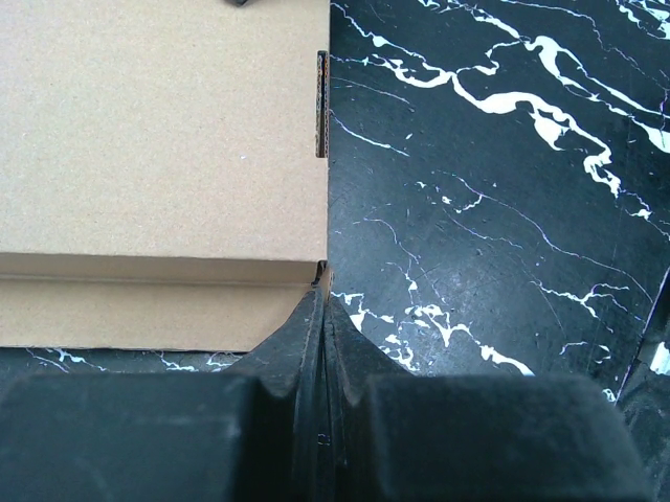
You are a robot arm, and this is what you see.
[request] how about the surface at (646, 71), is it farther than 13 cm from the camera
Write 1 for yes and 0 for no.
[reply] 1
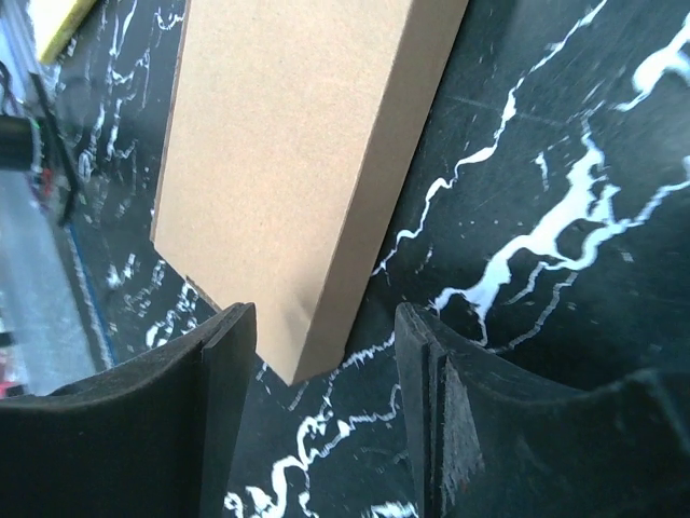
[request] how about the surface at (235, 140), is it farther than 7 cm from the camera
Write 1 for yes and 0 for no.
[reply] 1
